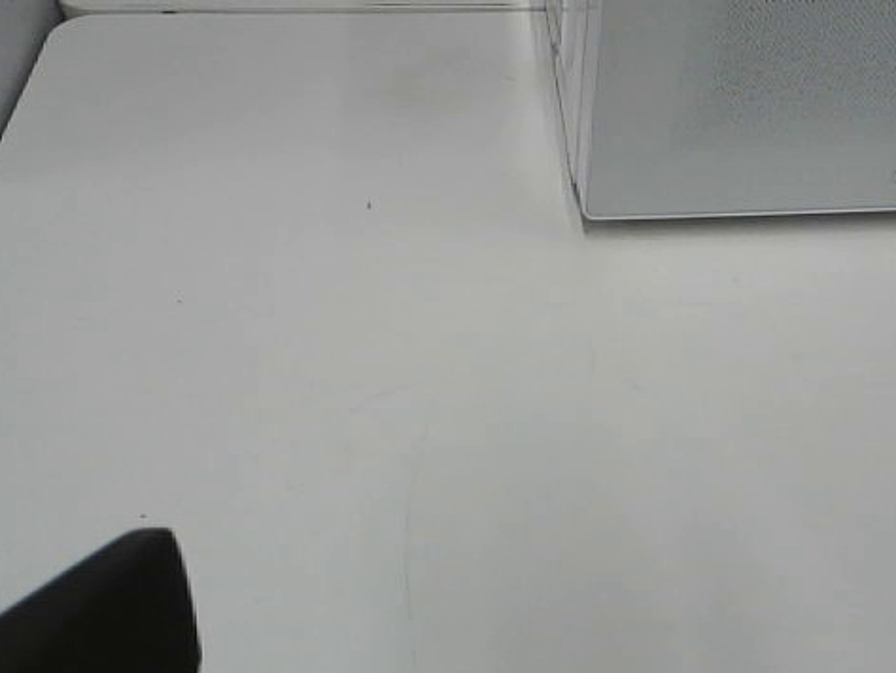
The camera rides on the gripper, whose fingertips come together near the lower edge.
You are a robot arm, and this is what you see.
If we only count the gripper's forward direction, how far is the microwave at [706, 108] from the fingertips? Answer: about 40.1 cm
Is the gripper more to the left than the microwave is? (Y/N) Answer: Y
